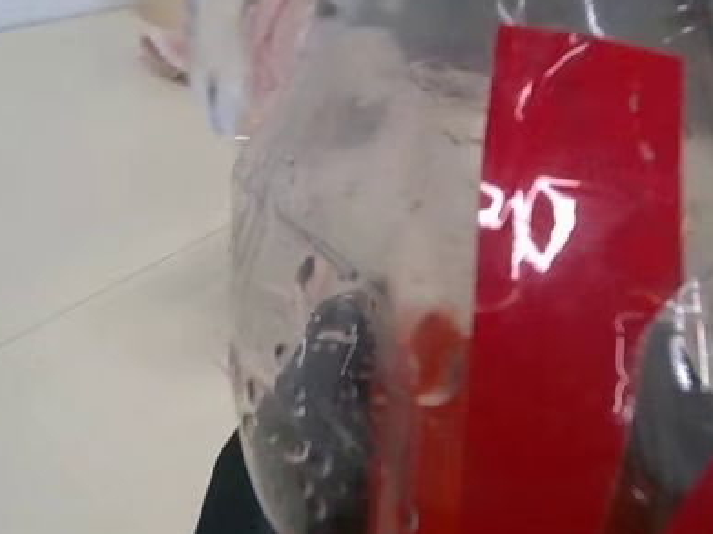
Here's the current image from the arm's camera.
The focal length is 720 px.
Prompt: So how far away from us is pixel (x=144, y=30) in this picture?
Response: 66.1 centimeters.

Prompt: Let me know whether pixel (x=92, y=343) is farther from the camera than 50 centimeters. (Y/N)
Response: N.

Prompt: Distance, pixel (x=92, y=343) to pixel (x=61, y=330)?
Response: 1.7 centimeters.

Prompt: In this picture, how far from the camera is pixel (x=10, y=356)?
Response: 29.5 centimeters.

